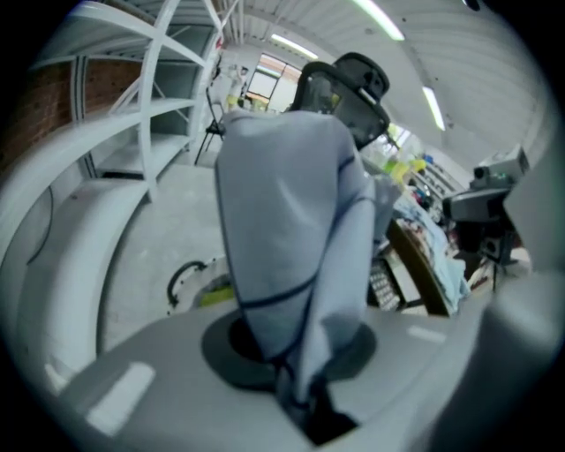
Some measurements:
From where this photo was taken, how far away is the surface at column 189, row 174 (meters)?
1.039
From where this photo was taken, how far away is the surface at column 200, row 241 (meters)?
0.715
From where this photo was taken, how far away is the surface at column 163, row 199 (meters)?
0.760
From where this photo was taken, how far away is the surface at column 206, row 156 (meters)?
1.363
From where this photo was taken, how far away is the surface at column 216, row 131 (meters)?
1.006
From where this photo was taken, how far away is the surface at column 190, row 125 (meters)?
1.097
